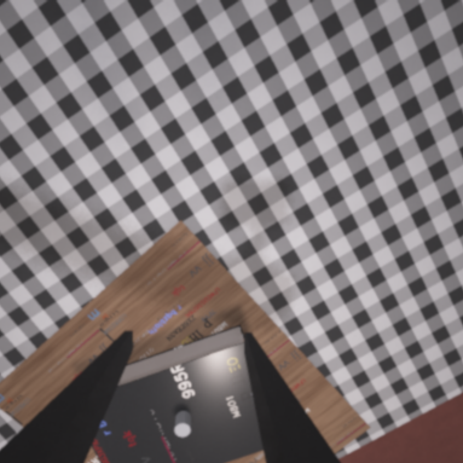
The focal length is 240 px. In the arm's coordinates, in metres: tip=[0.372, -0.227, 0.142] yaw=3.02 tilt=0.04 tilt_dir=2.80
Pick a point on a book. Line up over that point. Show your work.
Book: pixel (175, 388)
Spot straight below the gripper: (193, 267)
Gap right in the picture ≈ -0.017 m
Gap up in the picture ≈ -0.120 m
Picture right, in the arm's axes = (cos(yaw), sin(yaw)) = (cos(3.02), sin(3.02)) = (-0.993, 0.121)
Picture up, in the arm's axes = (-sin(yaw), cos(yaw)) = (-0.121, -0.993)
Move = gap right × picture right + gap up × picture up = -0.017 × (-0.993, 0.121) + (-0.120) × (-0.121, -0.993) = (0.031, 0.117) m
New position = tip + move = (0.372, -0.227) + (0.031, 0.117) = (0.403, -0.110) m
Distance to move = √(0.031² + 0.117²) = 0.121 m
Already lined up (within 0.02 m)? 0.121 ≥ 0.02, so no
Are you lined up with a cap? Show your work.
Cap: pixel (183, 423)
Spot straight below the gripper: (193, 267)
Gap right in the picture ≈ -0.008 m
Gap up in the picture ≈ -0.147 m
Picture right, in the arm's axes = (cos(yaw), sin(yaw)) = (cos(3.02), sin(3.02)) = (-0.993, 0.121)
Picture up, in the arm's axes = (-sin(yaw), cos(yaw)) = (-0.121, -0.993)
Move = gap right × picture right + gap up × picture up = -0.008 × (-0.993, 0.121) + (-0.147) × (-0.121, -0.993) = (0.026, 0.145) m
New position = tip + move = (0.372, -0.227) + (0.026, 0.145) = (0.398, -0.082) m
Distance to move = √(0.026² + 0.145²) = 0.147 m
Lined up (within 0.02 m)? 0.147 ≥ 0.02, so no
